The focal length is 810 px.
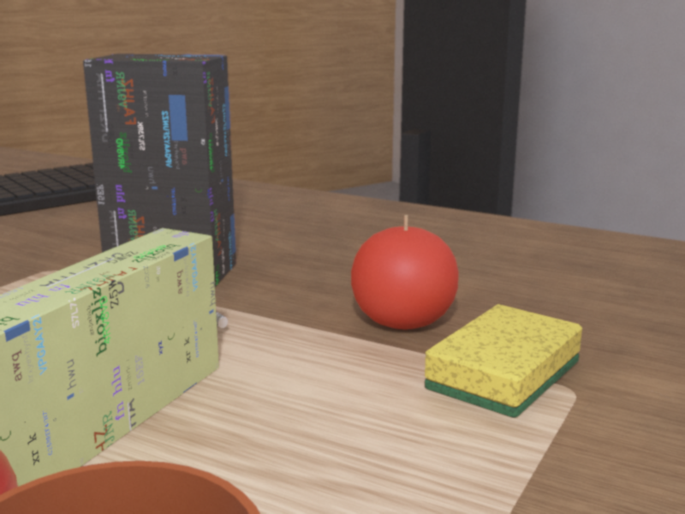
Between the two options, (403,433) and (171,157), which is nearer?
(403,433)

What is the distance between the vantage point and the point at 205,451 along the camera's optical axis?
0.411m

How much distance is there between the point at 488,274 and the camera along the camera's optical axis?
0.664 metres

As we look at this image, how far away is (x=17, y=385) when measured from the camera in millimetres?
353

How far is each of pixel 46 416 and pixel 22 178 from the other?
24.03 inches

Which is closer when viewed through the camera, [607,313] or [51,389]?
[51,389]

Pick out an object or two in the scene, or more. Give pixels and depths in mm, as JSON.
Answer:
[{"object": "box", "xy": [163, 148], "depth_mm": 603}, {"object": "sponge", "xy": [503, 359], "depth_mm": 455}]

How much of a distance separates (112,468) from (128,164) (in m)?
0.397

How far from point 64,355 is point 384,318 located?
225 mm

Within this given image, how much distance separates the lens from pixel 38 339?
14.17 inches

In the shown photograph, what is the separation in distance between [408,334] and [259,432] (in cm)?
15.6

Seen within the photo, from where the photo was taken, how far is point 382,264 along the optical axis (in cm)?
52.7

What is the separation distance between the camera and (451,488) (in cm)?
38.1

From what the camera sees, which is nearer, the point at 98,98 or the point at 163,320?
the point at 163,320

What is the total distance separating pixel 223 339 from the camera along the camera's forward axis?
0.540 metres

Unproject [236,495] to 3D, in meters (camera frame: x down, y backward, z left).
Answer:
(0.069, -0.235, 0.031)

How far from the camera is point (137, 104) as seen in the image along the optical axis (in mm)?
596

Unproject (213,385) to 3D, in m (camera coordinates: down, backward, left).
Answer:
(0.076, -0.478, 0.076)
